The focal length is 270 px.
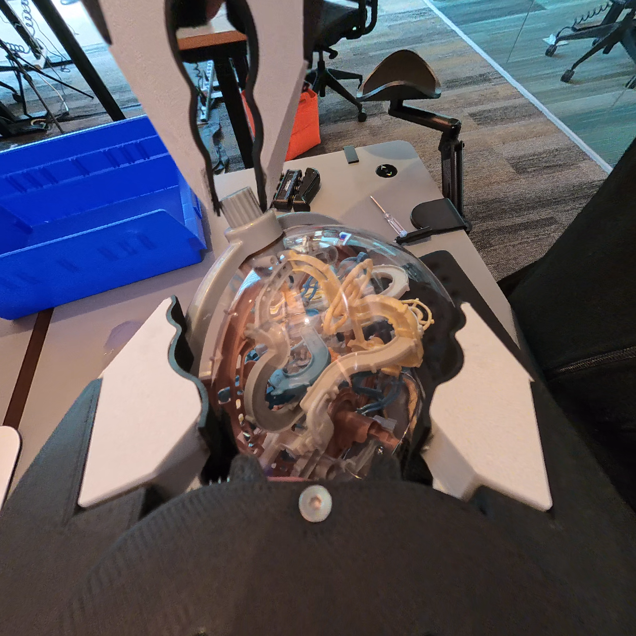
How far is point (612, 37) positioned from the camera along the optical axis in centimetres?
182.1

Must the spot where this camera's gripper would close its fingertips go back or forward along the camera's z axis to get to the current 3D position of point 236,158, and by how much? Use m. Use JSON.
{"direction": "forward", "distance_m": 1.596}

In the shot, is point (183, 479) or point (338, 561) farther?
point (183, 479)

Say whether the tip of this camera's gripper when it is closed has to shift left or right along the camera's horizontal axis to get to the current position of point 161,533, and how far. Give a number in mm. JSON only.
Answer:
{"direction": "left", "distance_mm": 27}

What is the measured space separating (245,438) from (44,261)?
341 mm

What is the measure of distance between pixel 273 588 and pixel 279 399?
3.45 inches

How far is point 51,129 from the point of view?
207.5 cm

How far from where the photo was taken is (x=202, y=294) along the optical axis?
0.127 meters

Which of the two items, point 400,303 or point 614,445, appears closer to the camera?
point 400,303

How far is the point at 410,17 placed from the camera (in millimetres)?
2565

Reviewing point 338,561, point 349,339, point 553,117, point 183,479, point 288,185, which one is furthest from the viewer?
point 553,117

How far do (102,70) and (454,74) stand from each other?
308.6 cm

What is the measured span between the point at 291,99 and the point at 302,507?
146mm

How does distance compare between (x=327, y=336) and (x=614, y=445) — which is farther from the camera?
(x=614, y=445)

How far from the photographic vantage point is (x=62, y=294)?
13.72 inches

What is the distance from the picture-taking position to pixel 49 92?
2308 millimetres

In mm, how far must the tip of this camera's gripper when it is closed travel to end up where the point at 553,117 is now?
2521

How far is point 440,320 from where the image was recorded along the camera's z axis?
15.5 centimetres

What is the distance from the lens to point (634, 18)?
176.0 cm

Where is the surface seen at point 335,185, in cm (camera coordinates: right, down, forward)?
(2.9, -21.8, 43.8)

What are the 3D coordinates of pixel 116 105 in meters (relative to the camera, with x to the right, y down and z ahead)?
(-0.797, -0.837, 1.053)

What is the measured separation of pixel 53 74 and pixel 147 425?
13.296 feet

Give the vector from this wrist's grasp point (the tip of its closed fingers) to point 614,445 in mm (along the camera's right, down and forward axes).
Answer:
(229, 113, 54)

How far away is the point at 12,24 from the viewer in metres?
2.218

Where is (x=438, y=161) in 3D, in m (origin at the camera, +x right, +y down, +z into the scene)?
(0.716, -0.929, 1.586)

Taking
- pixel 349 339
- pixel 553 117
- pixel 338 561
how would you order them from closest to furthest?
pixel 338 561, pixel 349 339, pixel 553 117

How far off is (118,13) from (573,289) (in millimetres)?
338
